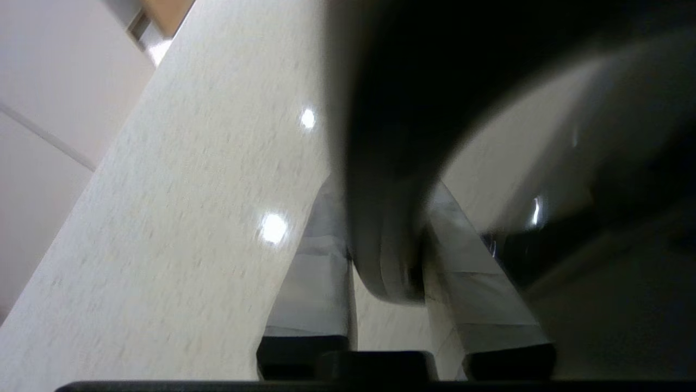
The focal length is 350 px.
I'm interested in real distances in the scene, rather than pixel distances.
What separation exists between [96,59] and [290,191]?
132.0cm

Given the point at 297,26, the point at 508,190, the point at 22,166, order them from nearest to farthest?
the point at 508,190
the point at 297,26
the point at 22,166

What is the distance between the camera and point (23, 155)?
3.340 feet

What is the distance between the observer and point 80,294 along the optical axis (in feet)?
0.774

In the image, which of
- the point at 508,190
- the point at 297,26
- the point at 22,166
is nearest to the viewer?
the point at 508,190

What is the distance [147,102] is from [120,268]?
5.61 inches

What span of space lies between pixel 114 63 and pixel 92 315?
1327 millimetres

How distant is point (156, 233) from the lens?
244 millimetres

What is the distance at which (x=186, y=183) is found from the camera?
25.6 cm

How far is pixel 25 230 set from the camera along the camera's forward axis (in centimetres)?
105.4

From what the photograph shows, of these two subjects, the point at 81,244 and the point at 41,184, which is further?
the point at 41,184

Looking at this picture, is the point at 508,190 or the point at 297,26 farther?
the point at 297,26

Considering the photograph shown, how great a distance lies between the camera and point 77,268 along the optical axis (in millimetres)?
244

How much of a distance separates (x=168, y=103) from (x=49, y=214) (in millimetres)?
1150

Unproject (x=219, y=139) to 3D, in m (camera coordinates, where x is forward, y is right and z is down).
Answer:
(0.266, -0.095, -0.047)

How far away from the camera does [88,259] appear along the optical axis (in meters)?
0.245

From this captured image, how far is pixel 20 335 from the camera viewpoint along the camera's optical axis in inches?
9.12

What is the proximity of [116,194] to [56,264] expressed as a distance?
6.2cm

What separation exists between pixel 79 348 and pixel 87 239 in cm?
7.5

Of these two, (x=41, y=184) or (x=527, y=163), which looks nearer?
(x=527, y=163)

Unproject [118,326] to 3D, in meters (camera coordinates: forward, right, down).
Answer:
(0.223, -0.145, 0.080)

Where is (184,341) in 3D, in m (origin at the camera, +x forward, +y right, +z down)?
(0.213, -0.098, 0.085)

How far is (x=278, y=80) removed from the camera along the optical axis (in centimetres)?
28.0
